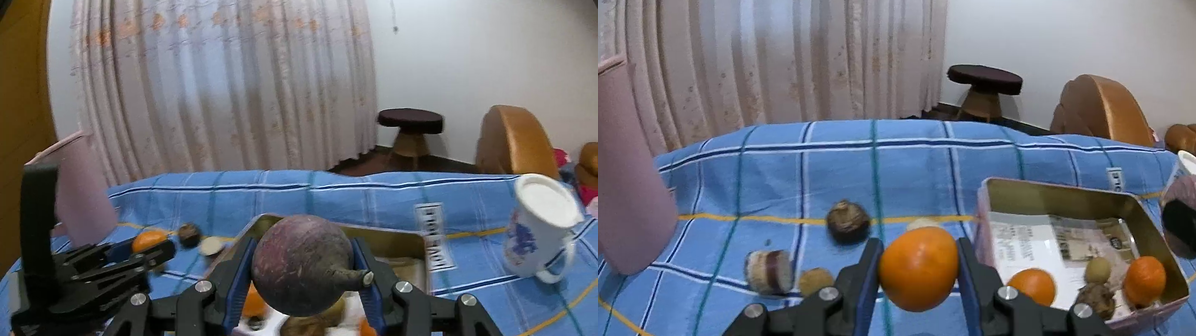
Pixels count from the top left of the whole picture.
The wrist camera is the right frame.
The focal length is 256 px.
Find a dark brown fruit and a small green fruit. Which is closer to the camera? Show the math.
Dark brown fruit: at (847, 221), depth ≈ 21.2 cm
Small green fruit: at (1098, 269), depth ≈ 17.3 cm
Comparison: 17.3 < 21.2
Closer to the camera: small green fruit
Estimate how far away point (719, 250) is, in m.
0.18
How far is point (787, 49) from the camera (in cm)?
86.3
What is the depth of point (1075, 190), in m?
0.23
